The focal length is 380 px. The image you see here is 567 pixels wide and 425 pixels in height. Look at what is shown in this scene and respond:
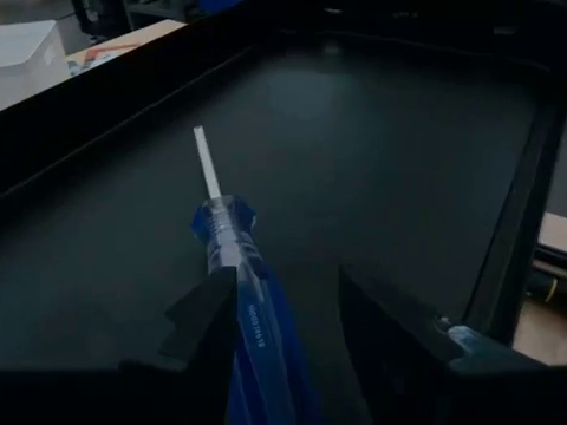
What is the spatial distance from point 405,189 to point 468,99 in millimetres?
97

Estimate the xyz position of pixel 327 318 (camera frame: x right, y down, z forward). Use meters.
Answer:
(0.015, 0.038, 0.138)

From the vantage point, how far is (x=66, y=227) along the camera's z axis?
170 mm

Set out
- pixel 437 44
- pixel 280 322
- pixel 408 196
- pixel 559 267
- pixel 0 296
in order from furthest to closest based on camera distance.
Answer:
pixel 559 267, pixel 437 44, pixel 408 196, pixel 0 296, pixel 280 322

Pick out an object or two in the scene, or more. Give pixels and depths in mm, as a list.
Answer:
- blue-handled screwdriver [238,255]: 130 mm

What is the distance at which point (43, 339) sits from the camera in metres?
0.128

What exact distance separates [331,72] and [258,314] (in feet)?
0.681

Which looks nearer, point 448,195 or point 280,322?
point 280,322

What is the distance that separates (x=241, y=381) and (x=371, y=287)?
4.4 cm

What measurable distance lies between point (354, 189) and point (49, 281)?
13.7 cm

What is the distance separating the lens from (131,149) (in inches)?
8.47

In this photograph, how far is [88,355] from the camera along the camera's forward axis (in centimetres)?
12.3

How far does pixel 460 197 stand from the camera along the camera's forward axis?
17.4 centimetres

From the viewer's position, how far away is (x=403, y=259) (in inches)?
5.92

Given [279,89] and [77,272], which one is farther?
[279,89]

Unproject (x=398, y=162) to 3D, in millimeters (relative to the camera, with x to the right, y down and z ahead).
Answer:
(56, -25, 193)

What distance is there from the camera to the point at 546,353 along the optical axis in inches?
20.98

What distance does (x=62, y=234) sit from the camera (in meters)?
0.166
